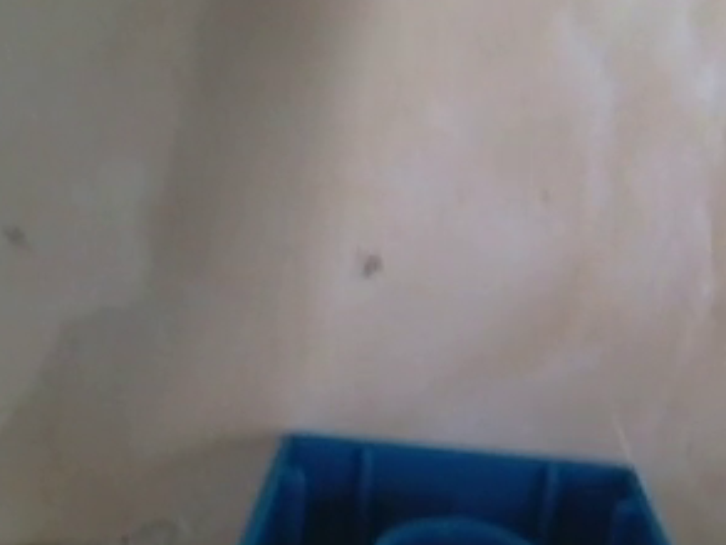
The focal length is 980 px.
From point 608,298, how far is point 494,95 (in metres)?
0.02

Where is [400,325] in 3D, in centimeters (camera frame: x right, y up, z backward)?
(0.3, -0.5, -8.3)

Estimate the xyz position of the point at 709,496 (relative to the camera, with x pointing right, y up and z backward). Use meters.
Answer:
(0.031, -0.020, -0.084)

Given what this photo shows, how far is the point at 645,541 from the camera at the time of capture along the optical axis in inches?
2.85

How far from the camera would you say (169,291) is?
8.4cm

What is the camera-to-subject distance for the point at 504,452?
85mm

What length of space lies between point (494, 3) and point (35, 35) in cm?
3.6

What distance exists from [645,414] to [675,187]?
0.065ft

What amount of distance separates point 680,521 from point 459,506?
20 mm

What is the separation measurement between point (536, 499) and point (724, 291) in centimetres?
2.4

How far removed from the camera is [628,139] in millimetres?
78

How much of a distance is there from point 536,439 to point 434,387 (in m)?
0.01

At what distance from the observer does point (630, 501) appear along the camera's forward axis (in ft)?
0.26

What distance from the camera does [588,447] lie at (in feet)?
0.28

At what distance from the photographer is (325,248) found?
8.2cm

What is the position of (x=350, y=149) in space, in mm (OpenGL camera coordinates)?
(-1, 10, -80)

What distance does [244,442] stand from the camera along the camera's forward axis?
86 mm

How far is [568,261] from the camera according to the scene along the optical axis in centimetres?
8.1
